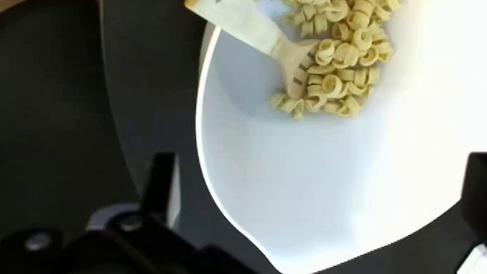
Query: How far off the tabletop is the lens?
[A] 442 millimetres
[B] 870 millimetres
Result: A
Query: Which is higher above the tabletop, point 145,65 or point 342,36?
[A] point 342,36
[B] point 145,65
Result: A
